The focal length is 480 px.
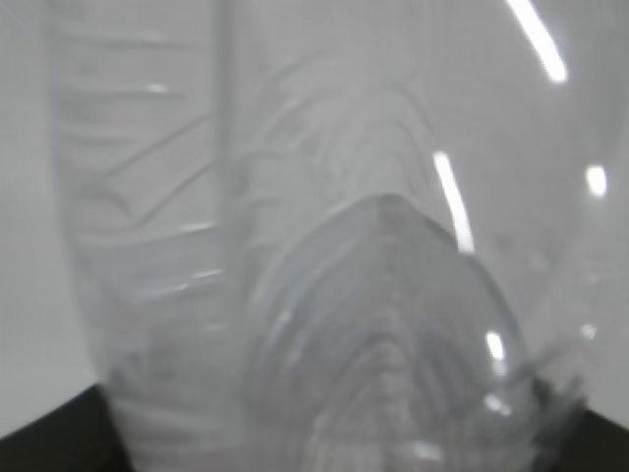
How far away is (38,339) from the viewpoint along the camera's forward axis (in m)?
0.380

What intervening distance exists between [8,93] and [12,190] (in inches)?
2.58

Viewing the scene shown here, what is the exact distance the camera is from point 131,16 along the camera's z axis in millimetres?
400

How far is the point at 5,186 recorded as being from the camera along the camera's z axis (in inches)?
13.14

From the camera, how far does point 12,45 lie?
32.1cm

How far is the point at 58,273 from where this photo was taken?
1.272ft

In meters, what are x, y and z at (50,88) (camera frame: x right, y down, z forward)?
(-0.193, -0.094, 0.354)

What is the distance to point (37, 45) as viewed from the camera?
338 millimetres

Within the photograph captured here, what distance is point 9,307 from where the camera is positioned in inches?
13.82

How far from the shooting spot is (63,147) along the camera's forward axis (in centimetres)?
36.5

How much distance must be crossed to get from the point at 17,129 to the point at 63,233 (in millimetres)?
88

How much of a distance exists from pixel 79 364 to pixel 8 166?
18.7cm

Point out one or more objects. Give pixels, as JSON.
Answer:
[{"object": "clear ribbed bottle wall", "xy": [324, 276]}]

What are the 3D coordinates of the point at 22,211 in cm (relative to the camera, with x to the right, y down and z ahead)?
(-21.1, -0.5, 34.9)

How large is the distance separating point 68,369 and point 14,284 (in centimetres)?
10.2
